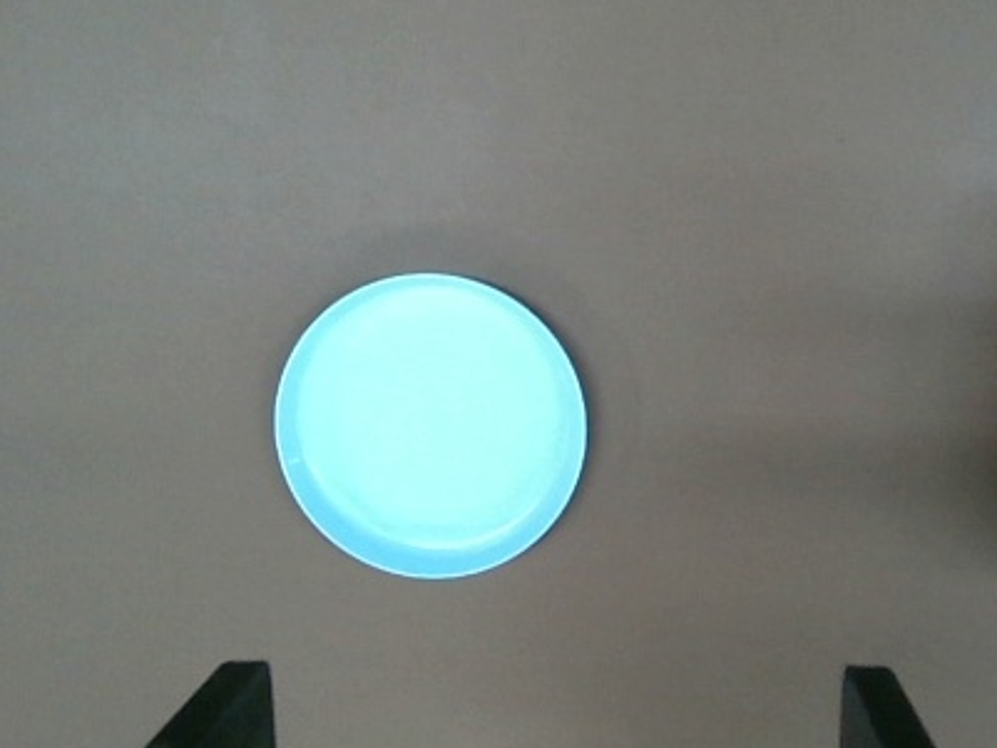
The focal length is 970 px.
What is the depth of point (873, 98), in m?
0.564
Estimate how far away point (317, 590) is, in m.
0.607
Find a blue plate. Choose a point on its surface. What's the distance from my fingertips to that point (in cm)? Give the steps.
Where the fingertips would meet: at (556, 720), depth ≈ 16.4 cm
Blue plate: at (428, 396), depth ≈ 58.4 cm
Forward = object depth - fingertip depth = 58.4 - 16.4 = 42.0 cm
Right of the fingertips ≈ -10.4 cm
Down from the fingertips ≈ -3.8 cm
Distance = √(forward² + right² + down²) = √(42.0² + (-10.4)² + (-3.8)²) = 43.4 cm
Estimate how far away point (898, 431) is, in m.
0.592
